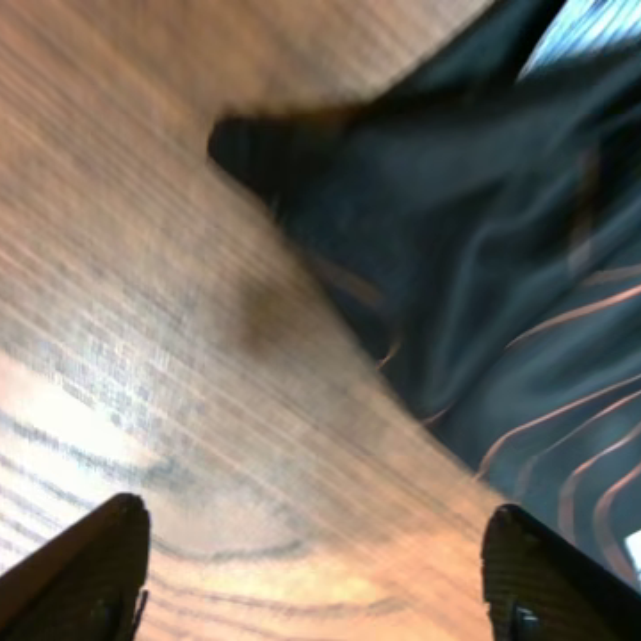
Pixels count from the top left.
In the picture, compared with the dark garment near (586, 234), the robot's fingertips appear lower.
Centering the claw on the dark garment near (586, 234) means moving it 6 cm right and 4 cm up.
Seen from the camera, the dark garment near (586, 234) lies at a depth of 12 cm.
